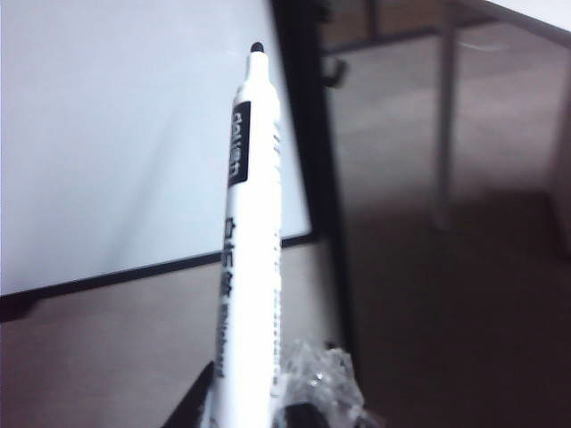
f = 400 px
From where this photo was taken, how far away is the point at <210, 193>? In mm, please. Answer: 411 mm, roughly.
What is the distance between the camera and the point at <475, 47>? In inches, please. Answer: Close to 110.0 in.
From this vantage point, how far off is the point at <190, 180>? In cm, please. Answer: Looks like 39.9 cm.
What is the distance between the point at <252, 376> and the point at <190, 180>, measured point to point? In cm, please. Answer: My estimate is 33.9 cm.
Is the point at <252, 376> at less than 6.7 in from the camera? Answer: yes
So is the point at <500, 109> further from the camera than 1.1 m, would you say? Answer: yes
